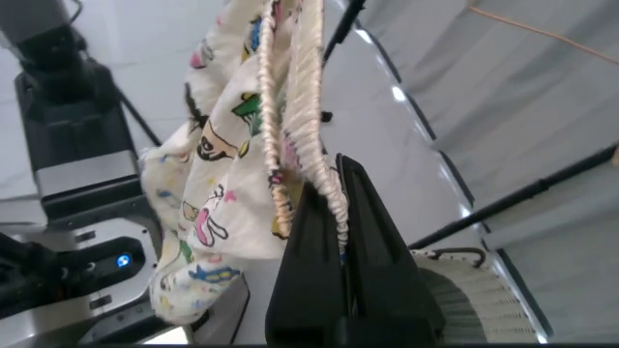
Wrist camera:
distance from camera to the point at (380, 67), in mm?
Estimated at 1882 millimetres.
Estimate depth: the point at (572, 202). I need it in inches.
46.2 inches, roughly.
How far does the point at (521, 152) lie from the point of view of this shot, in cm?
Roughly 138.1 centimetres.
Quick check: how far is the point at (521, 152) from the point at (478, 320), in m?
Roughly 0.843 metres in a straight line.
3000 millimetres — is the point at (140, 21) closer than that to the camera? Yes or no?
yes
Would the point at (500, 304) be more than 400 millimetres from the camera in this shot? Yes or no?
yes
